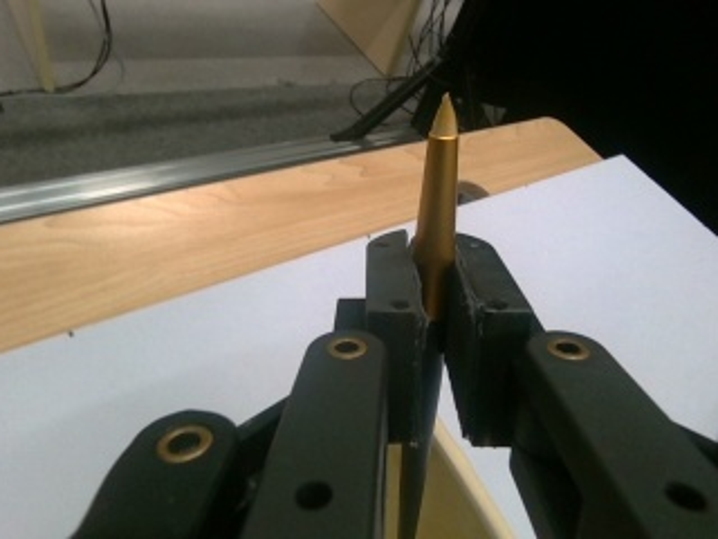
Query: Depth reading at the point at 135,158?
(a) 1383 mm
(b) 3241 mm
(c) 2117 mm
Result: a
Query: Kindly provide the distance between the point at 23,198 and the gold pen at 438,203.
(a) 653 mm
(b) 5322 mm
(c) 1314 mm
(d) 2644 mm
Result: c
Query: Depth check: which is nearer the camera, the point at 512,517 or the gold pen at 438,203?
(a) the point at 512,517
(b) the gold pen at 438,203
Result: b
